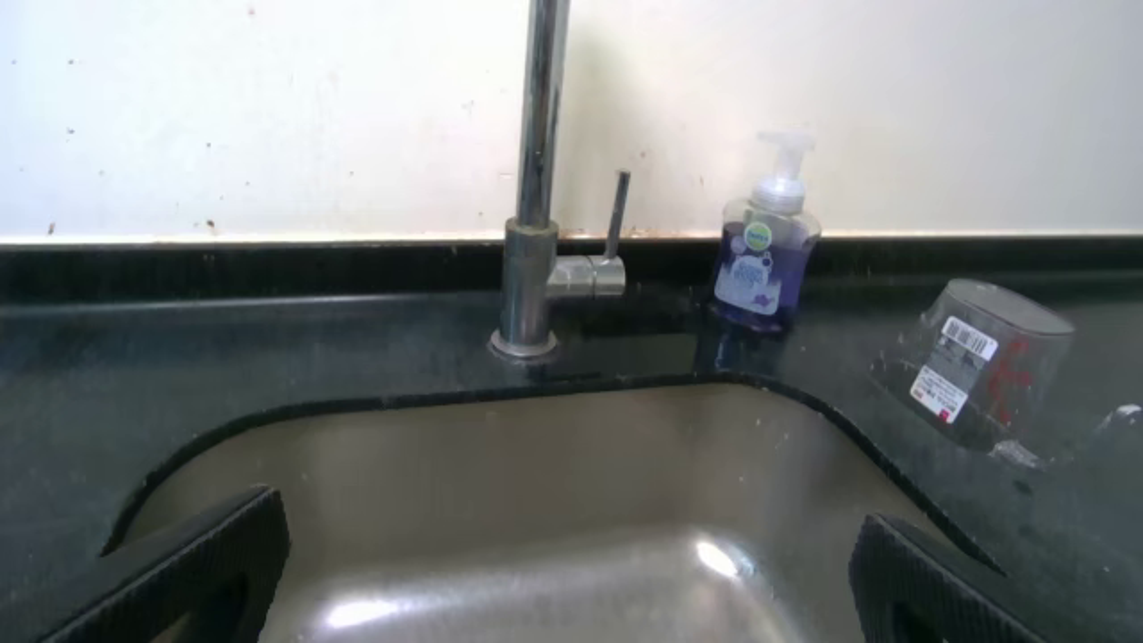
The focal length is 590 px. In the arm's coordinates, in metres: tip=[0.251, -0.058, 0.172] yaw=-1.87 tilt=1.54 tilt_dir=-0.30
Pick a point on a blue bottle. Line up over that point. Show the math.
Blue bottle: pixel (772, 233)
Spot straight below the gripper: below the picture
Offset right in the picture ≈ 0.166 m
Offset up in the picture ≈ 0.389 m
Picture right, in the arm's axes = (cos(yaw), sin(yaw)) = (cos(-1.87), sin(-1.87)) = (-0.295, -0.956)
Picture up, in the arm's axes = (-sin(yaw), cos(yaw)) = (0.956, -0.295)
Move = offset right × picture right + offset up × picture up = 0.166 × (-0.295, -0.956) + 0.389 × (0.956, -0.295) = (0.323, -0.273) m
Target = tip + move = (0.251, -0.058) + (0.323, -0.273) = (0.574, -0.331) m
Length of the move = √(0.323² + (-0.273)²) = 0.423 m
Already lined up (within 0.02 m)? 0.423 ≥ 0.02, so no
